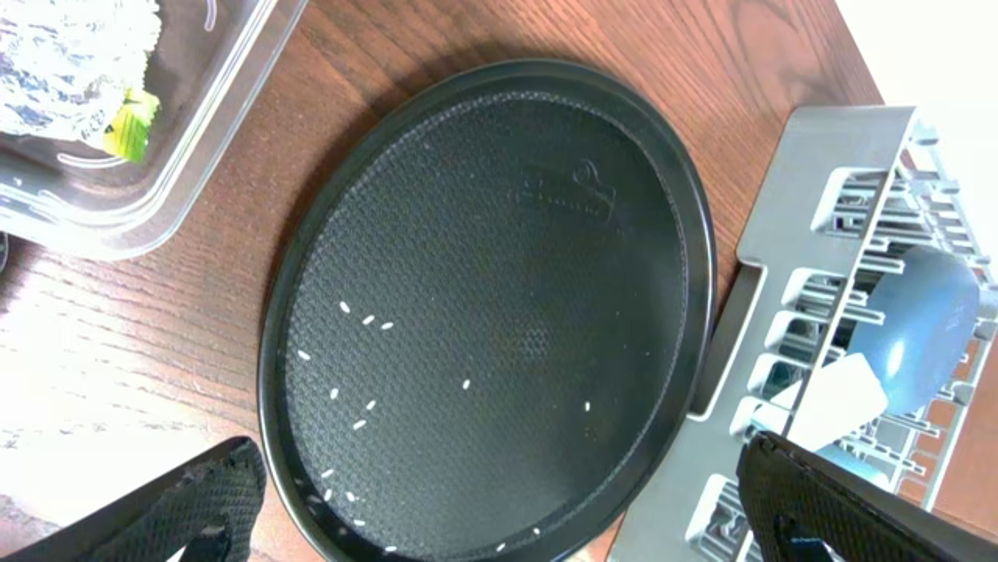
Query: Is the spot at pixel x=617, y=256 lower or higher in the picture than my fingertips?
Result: higher
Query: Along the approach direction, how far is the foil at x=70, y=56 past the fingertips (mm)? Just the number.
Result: 129
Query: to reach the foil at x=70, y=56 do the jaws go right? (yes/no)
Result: no
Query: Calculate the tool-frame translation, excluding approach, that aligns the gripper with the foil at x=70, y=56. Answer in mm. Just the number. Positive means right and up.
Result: [-157, 65]
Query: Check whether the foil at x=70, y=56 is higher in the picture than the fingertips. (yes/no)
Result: yes
